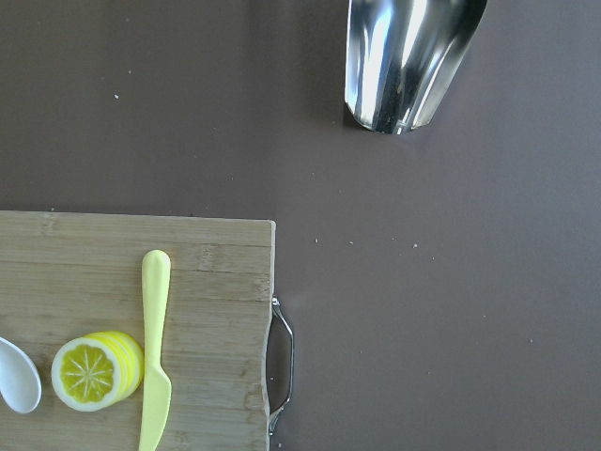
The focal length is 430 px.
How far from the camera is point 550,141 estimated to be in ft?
1.129

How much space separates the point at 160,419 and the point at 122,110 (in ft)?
0.839

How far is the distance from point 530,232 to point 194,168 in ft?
0.911

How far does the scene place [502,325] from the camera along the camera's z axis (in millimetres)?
353

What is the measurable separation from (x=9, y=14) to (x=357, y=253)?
0.355 metres

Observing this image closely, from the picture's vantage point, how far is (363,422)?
14.29 inches

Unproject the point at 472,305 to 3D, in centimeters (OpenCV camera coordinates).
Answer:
(13.9, 6.7, 35.4)

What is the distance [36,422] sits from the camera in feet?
1.177

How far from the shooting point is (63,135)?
367 mm

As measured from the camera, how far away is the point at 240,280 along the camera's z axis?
1.139 ft

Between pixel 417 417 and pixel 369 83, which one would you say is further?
pixel 417 417

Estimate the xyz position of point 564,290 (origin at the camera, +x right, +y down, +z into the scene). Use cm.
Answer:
(21.2, 5.4, 34.9)

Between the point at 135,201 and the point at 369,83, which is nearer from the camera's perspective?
the point at 369,83

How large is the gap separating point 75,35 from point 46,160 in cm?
10.8

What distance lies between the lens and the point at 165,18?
35.8 cm

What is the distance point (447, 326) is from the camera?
356 millimetres

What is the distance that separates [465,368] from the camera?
356 millimetres

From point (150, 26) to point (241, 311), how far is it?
9.67 inches

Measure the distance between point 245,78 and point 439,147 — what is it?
0.167 meters

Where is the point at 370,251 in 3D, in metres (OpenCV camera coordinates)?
(0.056, 0.022, 0.357)
